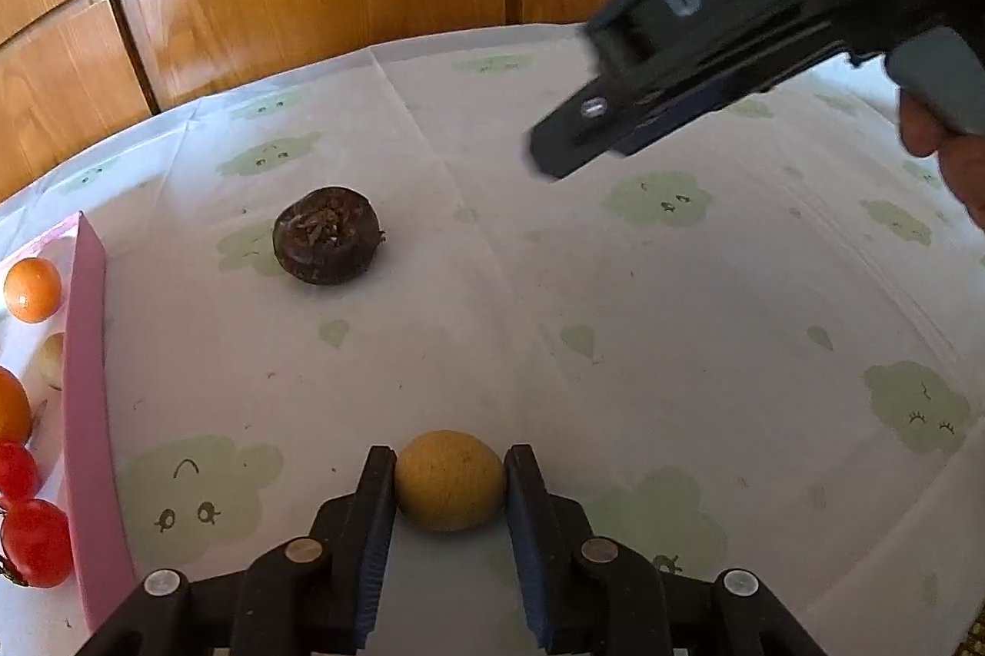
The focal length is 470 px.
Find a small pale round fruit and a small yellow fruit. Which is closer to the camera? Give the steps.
Small pale round fruit: at (449, 478), depth ≈ 10.6 cm
Small yellow fruit: at (51, 350), depth ≈ 13.5 cm
Depths: 10.6 < 13.5
Closer: small pale round fruit
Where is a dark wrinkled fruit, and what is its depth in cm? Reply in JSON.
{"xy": [325, 240], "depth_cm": 16.6}
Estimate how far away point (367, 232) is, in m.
0.175
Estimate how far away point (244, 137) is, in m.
0.284
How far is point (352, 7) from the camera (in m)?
0.370
